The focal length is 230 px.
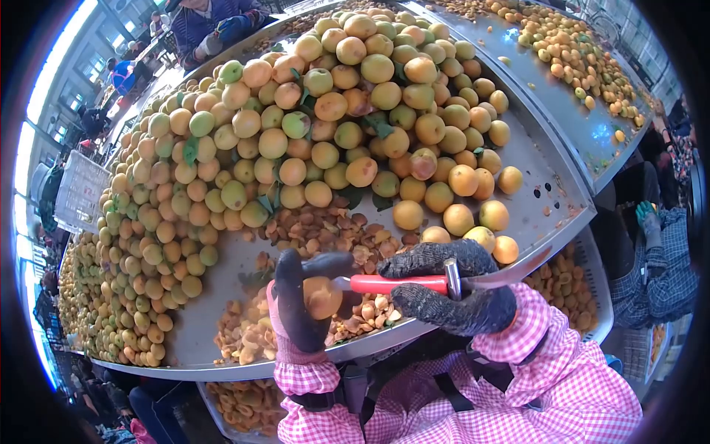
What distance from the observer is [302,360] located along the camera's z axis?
0.211 metres

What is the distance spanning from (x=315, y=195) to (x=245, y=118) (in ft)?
0.591

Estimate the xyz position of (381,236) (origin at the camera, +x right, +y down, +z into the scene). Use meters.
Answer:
(0.035, 0.028, 0.360)

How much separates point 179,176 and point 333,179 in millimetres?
302

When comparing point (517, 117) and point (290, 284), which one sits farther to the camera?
point (517, 117)

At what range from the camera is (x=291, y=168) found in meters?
0.350

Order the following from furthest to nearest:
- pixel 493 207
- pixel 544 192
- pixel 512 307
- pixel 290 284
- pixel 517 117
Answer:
pixel 517 117 → pixel 544 192 → pixel 493 207 → pixel 290 284 → pixel 512 307

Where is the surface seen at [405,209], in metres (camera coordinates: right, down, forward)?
(0.068, -0.013, 0.334)

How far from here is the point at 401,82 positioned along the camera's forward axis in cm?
32.8

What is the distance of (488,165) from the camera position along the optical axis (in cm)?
34.3

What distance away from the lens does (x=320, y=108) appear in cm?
31.7

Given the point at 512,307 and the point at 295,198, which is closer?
the point at 512,307

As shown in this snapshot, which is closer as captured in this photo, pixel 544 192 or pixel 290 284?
pixel 290 284

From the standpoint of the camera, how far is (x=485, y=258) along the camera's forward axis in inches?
5.65

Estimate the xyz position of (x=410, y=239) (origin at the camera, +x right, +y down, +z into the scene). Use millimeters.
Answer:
(82, 35, 360)

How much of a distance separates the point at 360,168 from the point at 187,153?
0.315 meters

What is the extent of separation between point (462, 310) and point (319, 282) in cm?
14.4

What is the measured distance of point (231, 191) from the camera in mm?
359

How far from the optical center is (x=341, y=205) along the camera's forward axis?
0.390m

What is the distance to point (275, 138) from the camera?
32.9 cm

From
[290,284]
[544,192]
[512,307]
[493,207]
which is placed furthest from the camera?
[544,192]

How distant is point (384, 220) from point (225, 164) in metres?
0.316

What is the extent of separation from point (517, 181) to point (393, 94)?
264 mm
